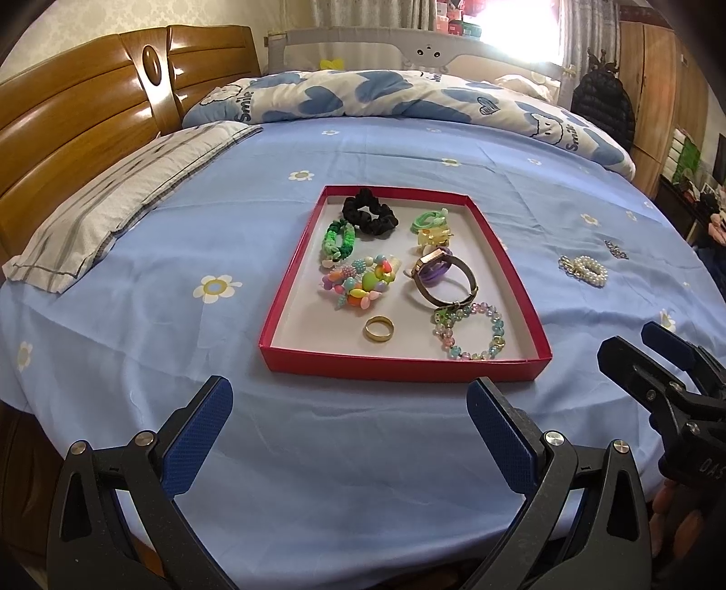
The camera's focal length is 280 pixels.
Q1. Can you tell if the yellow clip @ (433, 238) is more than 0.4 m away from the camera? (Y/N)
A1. N

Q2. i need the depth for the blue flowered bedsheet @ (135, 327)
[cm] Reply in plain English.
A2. The camera is separated from the blue flowered bedsheet @ (135, 327) by 21.7 cm.

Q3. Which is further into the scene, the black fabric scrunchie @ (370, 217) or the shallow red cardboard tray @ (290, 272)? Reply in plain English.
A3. Comparing the shallow red cardboard tray @ (290, 272) and the black fabric scrunchie @ (370, 217), the more distant object is the black fabric scrunchie.

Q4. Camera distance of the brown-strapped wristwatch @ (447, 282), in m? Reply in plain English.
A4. The brown-strapped wristwatch @ (447, 282) sits 0.265 m from the camera.

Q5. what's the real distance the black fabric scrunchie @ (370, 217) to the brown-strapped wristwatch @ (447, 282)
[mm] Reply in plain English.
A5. The straight-line distance between the black fabric scrunchie @ (370, 217) and the brown-strapped wristwatch @ (447, 282) is 120 mm.

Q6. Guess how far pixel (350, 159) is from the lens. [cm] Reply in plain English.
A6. Relative to the camera, pixel (350, 159) sits at a depth of 52.0 cm.

